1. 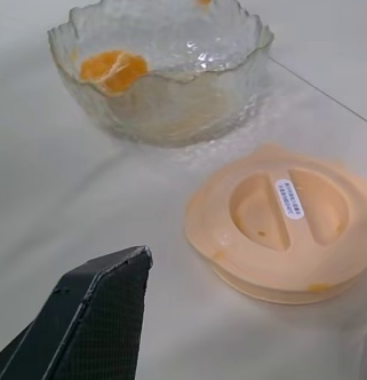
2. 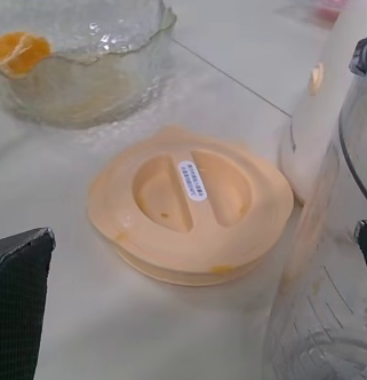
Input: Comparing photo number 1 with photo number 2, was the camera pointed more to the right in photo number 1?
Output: No.
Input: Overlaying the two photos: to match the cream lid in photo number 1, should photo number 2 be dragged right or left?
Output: Right.
